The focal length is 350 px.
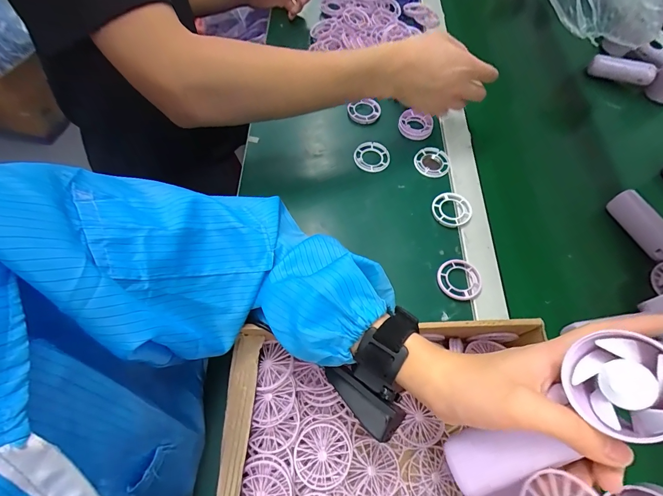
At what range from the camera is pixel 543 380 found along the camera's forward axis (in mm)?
216

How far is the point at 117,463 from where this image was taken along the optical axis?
0.227m

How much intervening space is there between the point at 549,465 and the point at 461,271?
0.843 ft

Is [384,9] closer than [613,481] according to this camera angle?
No

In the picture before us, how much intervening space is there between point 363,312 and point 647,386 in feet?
0.544

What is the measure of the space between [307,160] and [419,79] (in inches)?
7.28

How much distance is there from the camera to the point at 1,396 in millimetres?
150

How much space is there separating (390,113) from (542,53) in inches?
46.98

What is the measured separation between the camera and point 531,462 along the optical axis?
0.216 metres

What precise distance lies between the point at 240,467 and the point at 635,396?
27.1cm

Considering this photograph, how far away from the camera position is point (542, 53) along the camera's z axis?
4.491ft

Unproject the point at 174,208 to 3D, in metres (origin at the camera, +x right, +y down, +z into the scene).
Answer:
(-0.120, -0.030, 0.267)

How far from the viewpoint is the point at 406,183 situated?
0.509 m

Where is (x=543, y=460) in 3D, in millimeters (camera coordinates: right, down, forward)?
(128, 129, 212)

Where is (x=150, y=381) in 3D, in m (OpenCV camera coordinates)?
(-0.146, 0.108, 0.283)

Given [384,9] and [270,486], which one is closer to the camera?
[270,486]

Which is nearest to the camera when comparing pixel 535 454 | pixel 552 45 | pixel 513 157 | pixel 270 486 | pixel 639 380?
pixel 639 380

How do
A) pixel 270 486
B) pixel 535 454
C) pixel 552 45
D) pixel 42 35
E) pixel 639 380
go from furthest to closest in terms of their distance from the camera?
pixel 552 45 > pixel 42 35 > pixel 270 486 > pixel 535 454 > pixel 639 380

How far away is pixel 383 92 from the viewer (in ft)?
1.462

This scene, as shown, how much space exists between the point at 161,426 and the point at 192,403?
0.057 meters

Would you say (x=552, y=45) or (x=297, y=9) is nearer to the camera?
(x=297, y=9)

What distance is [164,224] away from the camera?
252 millimetres

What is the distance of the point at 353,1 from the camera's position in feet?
2.441
